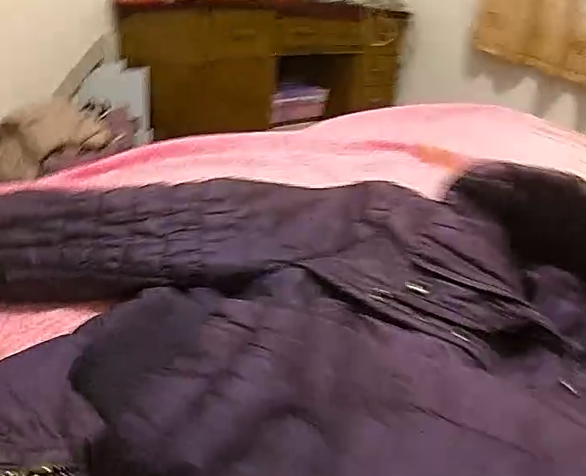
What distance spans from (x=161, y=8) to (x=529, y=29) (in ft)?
4.423

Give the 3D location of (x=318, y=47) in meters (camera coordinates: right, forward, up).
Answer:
(0.090, 1.914, 0.740)

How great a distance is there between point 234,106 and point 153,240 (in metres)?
1.470

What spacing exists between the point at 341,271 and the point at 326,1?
1.800m

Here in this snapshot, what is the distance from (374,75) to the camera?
217.7 centimetres

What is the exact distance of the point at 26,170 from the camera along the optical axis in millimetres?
1560

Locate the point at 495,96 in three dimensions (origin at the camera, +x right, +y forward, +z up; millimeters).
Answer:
(829, 2049, 636)

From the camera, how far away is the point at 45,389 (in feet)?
0.732

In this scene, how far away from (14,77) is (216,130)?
30.45 inches

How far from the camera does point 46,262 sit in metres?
0.329

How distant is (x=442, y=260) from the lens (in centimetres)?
34.3

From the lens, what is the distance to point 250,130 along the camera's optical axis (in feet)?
5.999

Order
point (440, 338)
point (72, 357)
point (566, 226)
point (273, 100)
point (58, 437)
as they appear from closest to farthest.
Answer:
1. point (58, 437)
2. point (72, 357)
3. point (440, 338)
4. point (566, 226)
5. point (273, 100)

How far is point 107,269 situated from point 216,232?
79mm

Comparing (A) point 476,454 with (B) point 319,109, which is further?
(B) point 319,109

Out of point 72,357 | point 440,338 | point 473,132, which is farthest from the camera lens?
point 473,132

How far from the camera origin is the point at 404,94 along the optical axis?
7.721ft

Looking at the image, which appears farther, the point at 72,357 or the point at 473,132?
the point at 473,132

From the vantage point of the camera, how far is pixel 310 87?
2.089 meters

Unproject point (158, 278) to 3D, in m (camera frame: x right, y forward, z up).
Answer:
(-0.086, 0.329, -0.024)

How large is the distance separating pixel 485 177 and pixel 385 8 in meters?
1.930

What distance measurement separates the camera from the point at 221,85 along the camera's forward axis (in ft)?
5.482

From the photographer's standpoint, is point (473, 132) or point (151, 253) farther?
point (473, 132)
